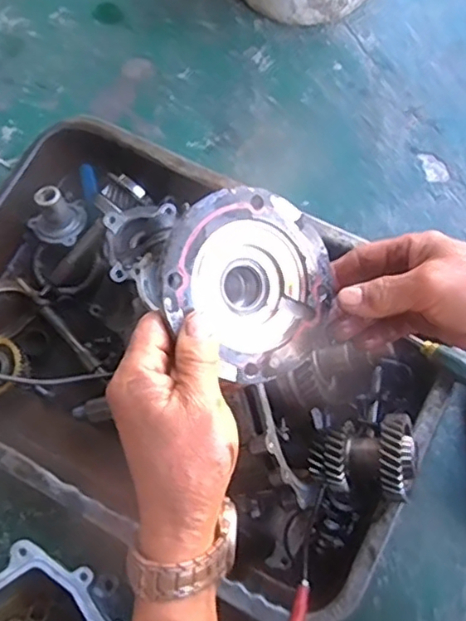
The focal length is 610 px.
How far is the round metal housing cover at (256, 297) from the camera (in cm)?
37.6
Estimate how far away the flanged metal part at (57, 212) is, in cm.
87.1
